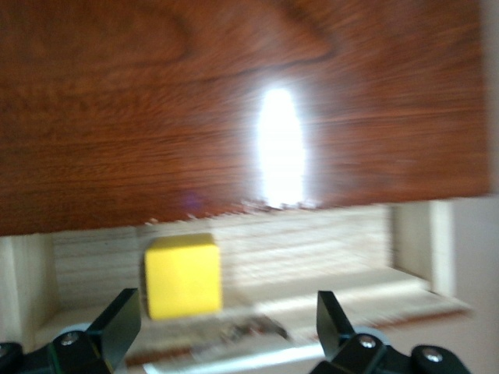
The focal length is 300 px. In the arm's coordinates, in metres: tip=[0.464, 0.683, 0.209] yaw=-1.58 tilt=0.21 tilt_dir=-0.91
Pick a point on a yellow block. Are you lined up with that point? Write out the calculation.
Yellow block: pixel (182, 264)
Going straight down, the gripper lands at: (219, 259)
Offset right in the image ≈ -0.028 m
Offset up in the image ≈ 0.009 m
Image right, in the arm's axes = (cos(yaw), sin(yaw)) = (cos(-1.58), sin(-1.58)) = (-0.009, -1.000)
Image up, in the arm's axes = (-sin(yaw), cos(yaw)) = (1.000, -0.009)
Move = offset right × image right + offset up × image up = -0.028 × (-0.009, -1.000) + 0.009 × (1.000, -0.009) = (0.009, 0.028) m
New position = tip + move = (0.464, 0.683) + (0.009, 0.028) = (0.473, 0.711) m
Length of the move = √(0.009² + 0.028²) = 0.029 m
Lined up (within 0.02 m)? 0.029 ≥ 0.02, so no
